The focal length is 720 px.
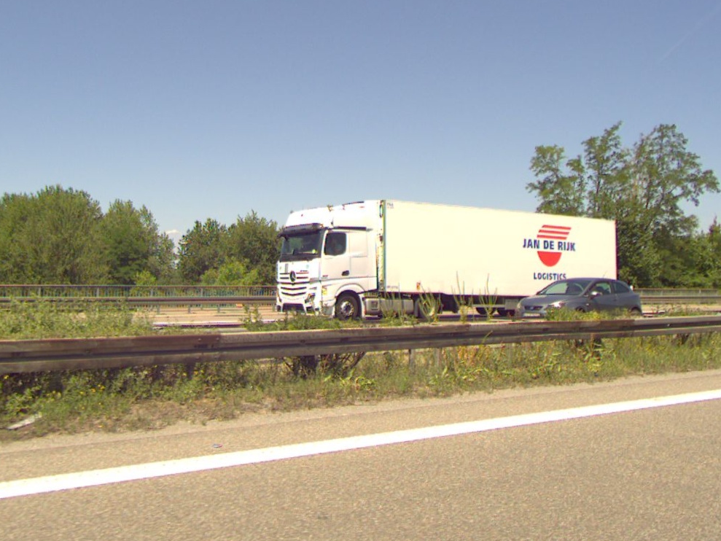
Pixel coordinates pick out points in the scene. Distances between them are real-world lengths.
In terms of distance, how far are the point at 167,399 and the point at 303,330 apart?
1.99m

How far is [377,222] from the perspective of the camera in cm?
2504

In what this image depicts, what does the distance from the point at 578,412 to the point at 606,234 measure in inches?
1080

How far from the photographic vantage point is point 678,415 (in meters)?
7.89

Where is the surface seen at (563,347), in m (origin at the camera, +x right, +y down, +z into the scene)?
(3.18, 1.18, 12.23)

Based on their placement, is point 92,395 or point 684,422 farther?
point 684,422

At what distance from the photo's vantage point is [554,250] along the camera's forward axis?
3123cm

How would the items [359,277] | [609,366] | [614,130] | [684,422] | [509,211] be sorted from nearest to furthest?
[684,422], [609,366], [359,277], [509,211], [614,130]

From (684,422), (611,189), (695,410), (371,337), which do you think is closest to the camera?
(684,422)

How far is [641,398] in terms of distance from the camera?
28.8 ft

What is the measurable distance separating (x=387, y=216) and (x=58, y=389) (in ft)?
63.4

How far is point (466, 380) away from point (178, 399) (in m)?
3.91

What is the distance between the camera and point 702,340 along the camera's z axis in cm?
1458

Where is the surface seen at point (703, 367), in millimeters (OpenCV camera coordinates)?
(5061, 1403, 11847)

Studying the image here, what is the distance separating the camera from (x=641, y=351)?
12374 mm

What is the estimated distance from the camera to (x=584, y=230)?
32.5m

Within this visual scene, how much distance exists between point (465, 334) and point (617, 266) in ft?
84.5

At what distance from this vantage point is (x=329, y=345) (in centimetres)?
882

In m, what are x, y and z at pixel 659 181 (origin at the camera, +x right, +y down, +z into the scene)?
(21.02, -6.23, 55.72)

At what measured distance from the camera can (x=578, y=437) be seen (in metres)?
6.62

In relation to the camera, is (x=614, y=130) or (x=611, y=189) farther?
(x=614, y=130)

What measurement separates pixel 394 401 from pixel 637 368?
200 inches

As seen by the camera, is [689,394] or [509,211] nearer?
[689,394]
